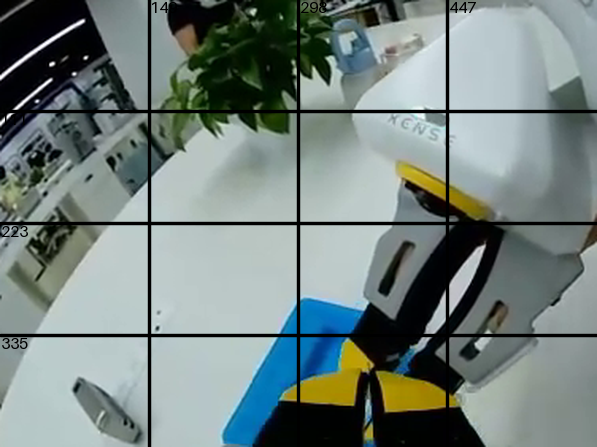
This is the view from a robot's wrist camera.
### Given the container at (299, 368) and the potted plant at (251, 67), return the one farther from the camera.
the potted plant

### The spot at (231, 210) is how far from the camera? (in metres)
around 0.634 m

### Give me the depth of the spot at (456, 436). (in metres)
around 0.059 m

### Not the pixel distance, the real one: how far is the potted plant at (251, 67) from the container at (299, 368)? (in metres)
around 0.460 m

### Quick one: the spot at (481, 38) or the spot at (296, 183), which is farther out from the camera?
the spot at (296, 183)

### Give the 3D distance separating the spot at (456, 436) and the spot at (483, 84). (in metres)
around 0.080 m

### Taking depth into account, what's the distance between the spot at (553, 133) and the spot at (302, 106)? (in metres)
around 0.878 m

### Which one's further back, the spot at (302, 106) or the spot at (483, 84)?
the spot at (302, 106)

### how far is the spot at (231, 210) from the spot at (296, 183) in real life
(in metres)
around 0.139 m

